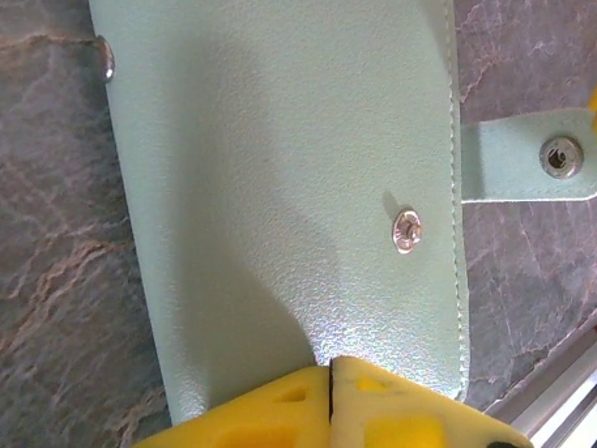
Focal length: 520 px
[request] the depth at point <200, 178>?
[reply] 3.0 in
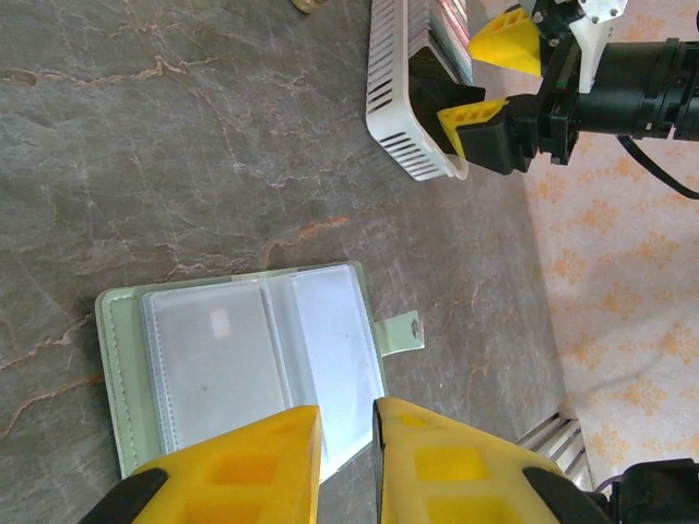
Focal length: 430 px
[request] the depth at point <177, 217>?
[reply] 6.9 in
